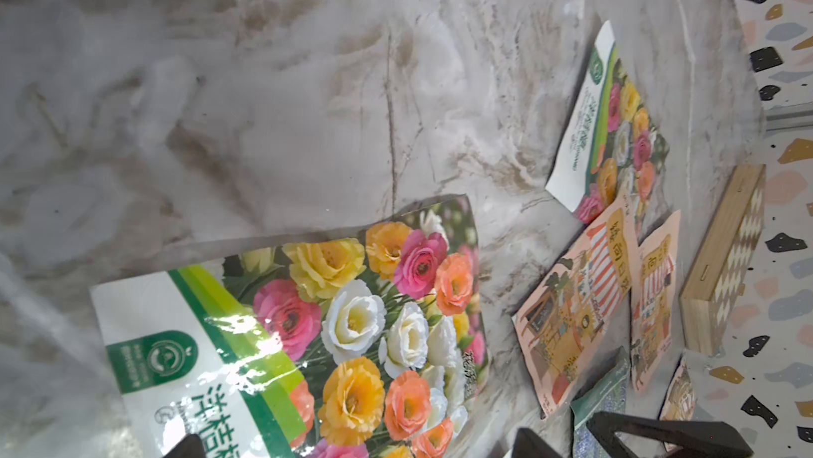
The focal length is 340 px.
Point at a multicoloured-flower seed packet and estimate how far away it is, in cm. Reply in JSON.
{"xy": [305, 352], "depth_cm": 14.4}
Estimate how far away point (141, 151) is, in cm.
10.3
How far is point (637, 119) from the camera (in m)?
0.294
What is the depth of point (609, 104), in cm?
26.3
